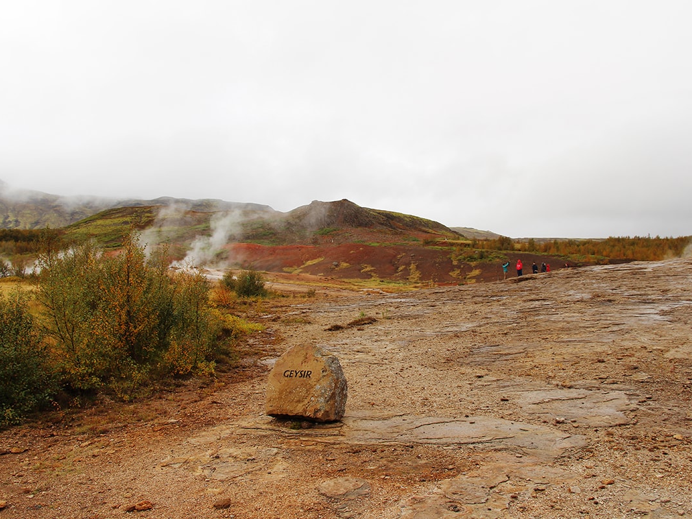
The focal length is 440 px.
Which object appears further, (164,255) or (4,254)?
(4,254)

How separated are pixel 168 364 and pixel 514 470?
23.3 feet

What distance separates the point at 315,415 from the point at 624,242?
4971cm

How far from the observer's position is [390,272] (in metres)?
47.1

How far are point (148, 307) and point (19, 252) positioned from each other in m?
50.2

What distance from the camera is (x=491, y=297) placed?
2167 cm

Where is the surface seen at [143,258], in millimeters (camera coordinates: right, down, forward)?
(-4383, -17, 9737)

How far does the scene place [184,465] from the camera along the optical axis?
5164mm

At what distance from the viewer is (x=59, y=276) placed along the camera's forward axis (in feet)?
27.3

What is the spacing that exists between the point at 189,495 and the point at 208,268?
48.1m

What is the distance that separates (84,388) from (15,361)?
3.72 ft

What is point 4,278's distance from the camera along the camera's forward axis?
27.5 meters

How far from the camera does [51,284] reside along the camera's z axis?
820 cm

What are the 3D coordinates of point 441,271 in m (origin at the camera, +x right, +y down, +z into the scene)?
(9.54, 1.22, 44.13)

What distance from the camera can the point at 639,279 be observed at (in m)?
20.6

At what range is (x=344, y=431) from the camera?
5.94 meters

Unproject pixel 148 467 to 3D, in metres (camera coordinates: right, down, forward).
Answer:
(-2.28, 2.40, 5.17)

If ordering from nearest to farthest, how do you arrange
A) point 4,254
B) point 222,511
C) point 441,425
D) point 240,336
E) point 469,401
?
point 222,511 < point 441,425 < point 469,401 < point 240,336 < point 4,254

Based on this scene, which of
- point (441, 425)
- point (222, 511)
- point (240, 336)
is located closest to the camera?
point (222, 511)

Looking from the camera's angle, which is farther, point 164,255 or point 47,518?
point 164,255

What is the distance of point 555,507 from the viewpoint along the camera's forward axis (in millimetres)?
3761

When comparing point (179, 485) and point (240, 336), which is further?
point (240, 336)

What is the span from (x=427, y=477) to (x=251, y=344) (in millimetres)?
10012
